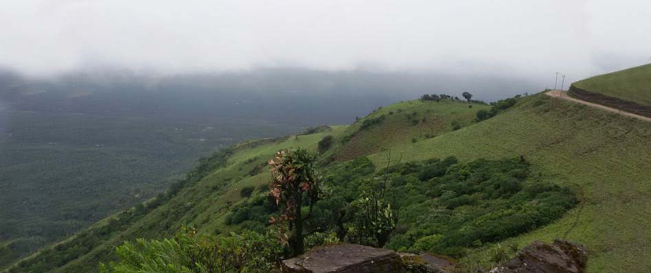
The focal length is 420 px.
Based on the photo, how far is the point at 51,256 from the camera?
260 feet

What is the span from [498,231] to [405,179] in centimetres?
1770

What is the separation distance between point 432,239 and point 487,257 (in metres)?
6.81

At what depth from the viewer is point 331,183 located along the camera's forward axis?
4847cm

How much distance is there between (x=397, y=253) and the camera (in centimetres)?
1500

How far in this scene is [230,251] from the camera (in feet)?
49.9

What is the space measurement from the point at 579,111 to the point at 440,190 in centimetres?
1724

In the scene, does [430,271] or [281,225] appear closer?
[430,271]

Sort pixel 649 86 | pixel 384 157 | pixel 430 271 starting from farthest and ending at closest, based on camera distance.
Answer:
pixel 384 157
pixel 649 86
pixel 430 271

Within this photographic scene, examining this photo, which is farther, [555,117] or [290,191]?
[555,117]

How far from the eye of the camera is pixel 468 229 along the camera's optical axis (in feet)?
80.9

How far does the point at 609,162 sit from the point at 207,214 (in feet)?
169

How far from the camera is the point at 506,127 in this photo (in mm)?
45781

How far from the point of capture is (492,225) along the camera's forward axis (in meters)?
24.0

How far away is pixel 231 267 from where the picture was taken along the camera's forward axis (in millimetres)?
14852

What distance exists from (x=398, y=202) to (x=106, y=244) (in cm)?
6031

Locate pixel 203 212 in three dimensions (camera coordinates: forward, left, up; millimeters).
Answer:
(67000, 19515, -12148)

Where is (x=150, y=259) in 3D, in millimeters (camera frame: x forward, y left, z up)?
(17125, 7180, -5044)

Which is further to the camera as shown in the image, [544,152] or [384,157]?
[384,157]

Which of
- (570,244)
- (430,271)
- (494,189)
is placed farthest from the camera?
(494,189)

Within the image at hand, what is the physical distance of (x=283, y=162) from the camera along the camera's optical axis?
15688 millimetres

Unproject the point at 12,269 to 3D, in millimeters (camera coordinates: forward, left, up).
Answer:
(79125, 59271, -25123)

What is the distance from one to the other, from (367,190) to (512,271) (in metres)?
26.2
